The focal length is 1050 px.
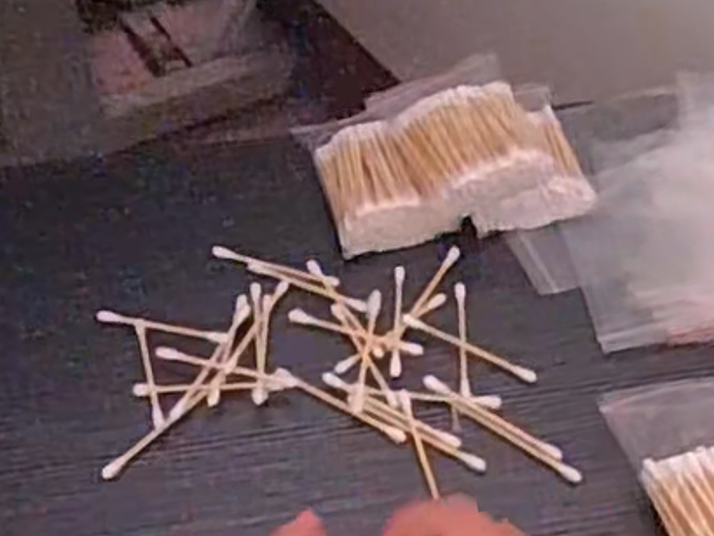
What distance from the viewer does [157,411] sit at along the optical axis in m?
0.476

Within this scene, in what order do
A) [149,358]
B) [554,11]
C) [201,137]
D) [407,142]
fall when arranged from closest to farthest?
[149,358] < [407,142] < [554,11] < [201,137]

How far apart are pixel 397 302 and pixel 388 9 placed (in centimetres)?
72.2

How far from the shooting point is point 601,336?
509 mm

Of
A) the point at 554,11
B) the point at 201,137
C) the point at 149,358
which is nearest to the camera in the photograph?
the point at 149,358

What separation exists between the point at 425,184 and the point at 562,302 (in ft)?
0.295

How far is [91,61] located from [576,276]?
106.5 centimetres

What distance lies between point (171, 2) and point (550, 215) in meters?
1.059

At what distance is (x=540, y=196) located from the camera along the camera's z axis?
52.6 centimetres

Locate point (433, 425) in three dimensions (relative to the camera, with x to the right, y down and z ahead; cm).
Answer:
(3.5, 7.1, 47.7)

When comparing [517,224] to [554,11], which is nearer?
[517,224]

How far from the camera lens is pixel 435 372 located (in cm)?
48.6

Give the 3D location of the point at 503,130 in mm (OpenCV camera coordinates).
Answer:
(75, -70, 530)

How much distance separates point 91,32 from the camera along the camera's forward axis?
144.8cm

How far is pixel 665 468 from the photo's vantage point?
1.387ft

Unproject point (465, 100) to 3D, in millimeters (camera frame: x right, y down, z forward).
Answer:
(56, -87, 538)

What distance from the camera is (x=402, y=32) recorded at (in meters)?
1.165

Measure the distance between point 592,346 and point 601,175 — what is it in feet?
0.366

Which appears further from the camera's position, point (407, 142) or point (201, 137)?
point (201, 137)

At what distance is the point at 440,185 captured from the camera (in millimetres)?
506

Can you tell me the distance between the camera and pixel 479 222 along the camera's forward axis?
53.6cm

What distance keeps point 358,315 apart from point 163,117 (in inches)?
34.46
